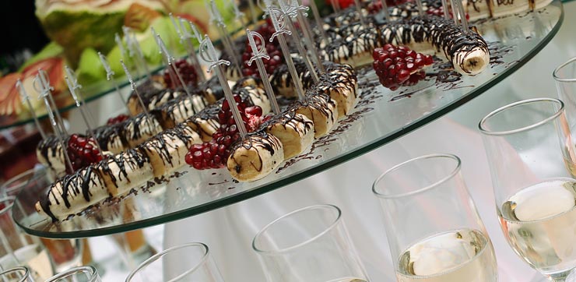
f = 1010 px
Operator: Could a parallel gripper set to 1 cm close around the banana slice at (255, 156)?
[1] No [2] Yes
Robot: [1]
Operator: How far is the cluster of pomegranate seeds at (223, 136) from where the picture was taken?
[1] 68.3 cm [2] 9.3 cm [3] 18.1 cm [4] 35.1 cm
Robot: [1]
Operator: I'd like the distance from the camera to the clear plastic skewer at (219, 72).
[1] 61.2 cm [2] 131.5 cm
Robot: [1]
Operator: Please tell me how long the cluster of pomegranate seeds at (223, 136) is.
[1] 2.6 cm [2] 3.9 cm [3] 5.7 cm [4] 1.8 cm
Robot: [3]
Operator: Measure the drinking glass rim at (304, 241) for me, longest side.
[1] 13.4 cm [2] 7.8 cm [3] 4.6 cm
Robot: [3]
